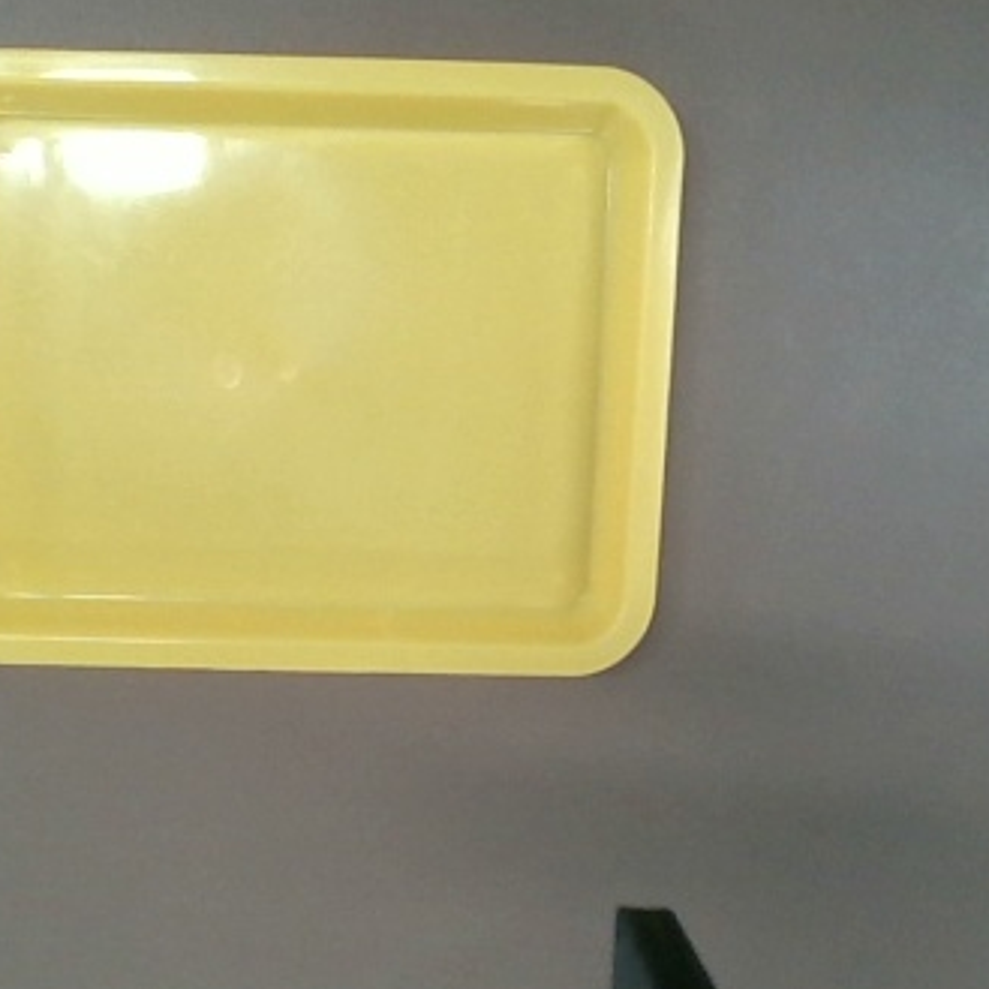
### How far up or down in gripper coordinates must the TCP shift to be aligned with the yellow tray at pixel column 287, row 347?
up by 9.0 centimeters

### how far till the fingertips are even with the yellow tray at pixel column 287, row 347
about 37.9 centimeters

